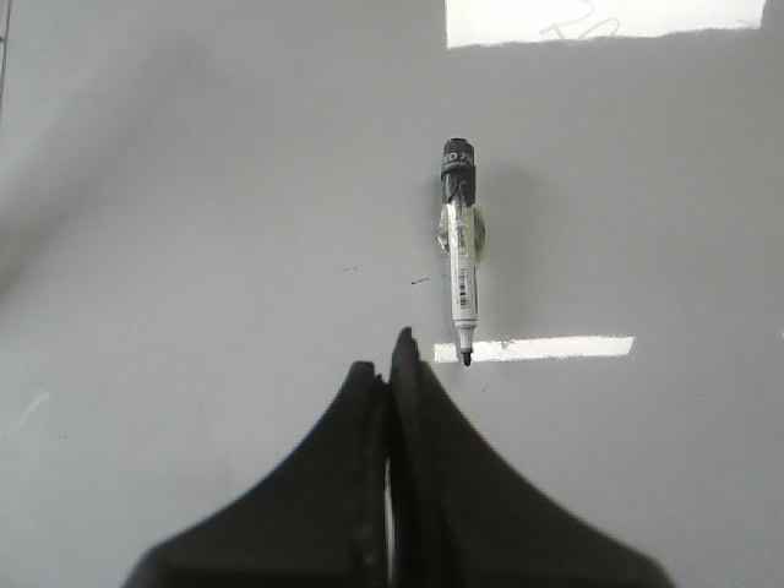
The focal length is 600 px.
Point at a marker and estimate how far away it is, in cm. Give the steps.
Pixel: (461, 226)
Edge pixels: (461, 139), (461, 354)
Size in the image = 354 - 139 = 215 px
True size: about 12.4 cm
Depth = focal length * true size / size in the image = 600 * 12.4 / 215 = 34.6 cm
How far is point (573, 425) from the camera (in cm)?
35.8
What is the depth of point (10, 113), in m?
0.410
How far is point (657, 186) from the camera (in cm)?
39.0
